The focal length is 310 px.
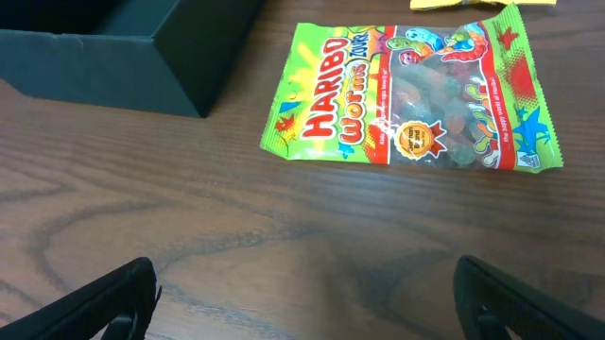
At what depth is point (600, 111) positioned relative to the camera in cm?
21.1

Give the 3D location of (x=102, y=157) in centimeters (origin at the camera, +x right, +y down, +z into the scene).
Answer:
(-16.3, -0.9, 25.1)

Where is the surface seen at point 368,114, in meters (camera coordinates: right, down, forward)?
(0.049, -0.038, 0.219)

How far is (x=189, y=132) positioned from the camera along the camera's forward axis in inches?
9.90

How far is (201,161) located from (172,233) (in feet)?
0.188

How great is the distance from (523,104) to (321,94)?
0.450 feet

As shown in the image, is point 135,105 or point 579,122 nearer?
point 579,122

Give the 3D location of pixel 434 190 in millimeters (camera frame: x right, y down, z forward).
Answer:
(88, 14, 199)

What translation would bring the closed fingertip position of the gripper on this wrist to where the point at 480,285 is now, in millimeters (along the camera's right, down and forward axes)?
(47, -4, -15)

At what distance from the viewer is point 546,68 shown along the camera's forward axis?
0.776ft

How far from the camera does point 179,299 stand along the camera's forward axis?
18.5 cm

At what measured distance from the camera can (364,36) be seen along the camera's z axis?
25.8 centimetres

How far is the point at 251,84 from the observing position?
27.0cm

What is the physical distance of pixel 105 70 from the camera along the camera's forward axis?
0.226 meters

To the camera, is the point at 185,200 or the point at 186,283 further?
the point at 185,200

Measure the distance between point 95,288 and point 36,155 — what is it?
0.262 metres

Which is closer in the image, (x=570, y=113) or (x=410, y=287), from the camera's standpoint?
(x=410, y=287)

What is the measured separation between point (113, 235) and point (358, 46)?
23.5 centimetres

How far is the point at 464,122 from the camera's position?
8.08 inches

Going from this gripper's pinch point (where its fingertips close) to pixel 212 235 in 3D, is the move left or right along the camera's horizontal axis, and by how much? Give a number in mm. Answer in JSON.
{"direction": "left", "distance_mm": 58}

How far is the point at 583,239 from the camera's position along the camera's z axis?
0.172m

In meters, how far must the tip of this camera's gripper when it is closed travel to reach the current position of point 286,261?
0.097

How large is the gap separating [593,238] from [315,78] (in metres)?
0.205

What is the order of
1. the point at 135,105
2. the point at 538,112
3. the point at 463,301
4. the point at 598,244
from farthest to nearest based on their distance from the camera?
the point at 135,105
the point at 538,112
the point at 598,244
the point at 463,301

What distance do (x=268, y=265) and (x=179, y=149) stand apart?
12.1cm

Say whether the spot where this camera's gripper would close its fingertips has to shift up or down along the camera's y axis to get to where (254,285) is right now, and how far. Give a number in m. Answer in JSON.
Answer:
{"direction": "down", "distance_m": 0.036}

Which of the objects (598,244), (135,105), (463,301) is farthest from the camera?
(135,105)
